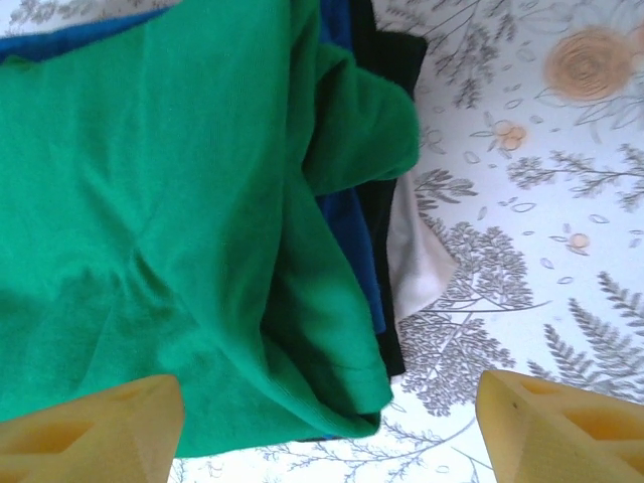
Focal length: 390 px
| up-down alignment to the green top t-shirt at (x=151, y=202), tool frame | Up: 2.2 centimeters |
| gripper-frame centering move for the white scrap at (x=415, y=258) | Right: 5.1 centimeters and down: 3.1 centimeters |
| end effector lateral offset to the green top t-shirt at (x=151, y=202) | Left: 6.7 centimeters |
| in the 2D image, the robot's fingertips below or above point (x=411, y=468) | Above |
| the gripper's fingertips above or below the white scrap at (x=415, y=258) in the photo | Below |
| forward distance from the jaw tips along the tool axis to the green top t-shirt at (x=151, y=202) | 7.2 centimeters |
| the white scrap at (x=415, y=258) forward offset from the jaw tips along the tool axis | 12.8 centimeters |
